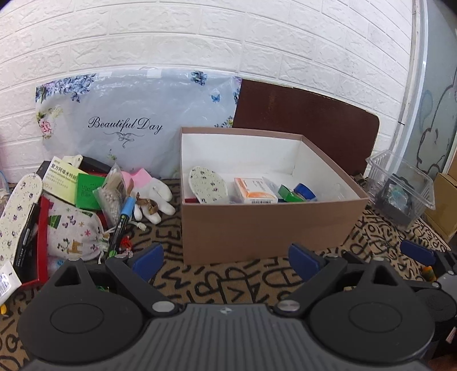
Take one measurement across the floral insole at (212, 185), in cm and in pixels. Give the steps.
True size ≈ 7.7 cm
Edges: (188, 185), (226, 185)
Size in pixels = 226 − 188 = 38 px
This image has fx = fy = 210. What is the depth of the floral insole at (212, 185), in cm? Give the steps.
Depth = focal length × true size ÷ size in pixels = 210 × 7.7 ÷ 38 = 42.6 cm
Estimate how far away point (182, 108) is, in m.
0.410
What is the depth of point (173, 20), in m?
0.321
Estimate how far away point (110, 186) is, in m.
0.309
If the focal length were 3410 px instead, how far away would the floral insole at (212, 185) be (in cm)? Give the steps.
Depth = focal length × true size ÷ size in pixels = 3410 × 7.7 ÷ 38 = 691.0 cm
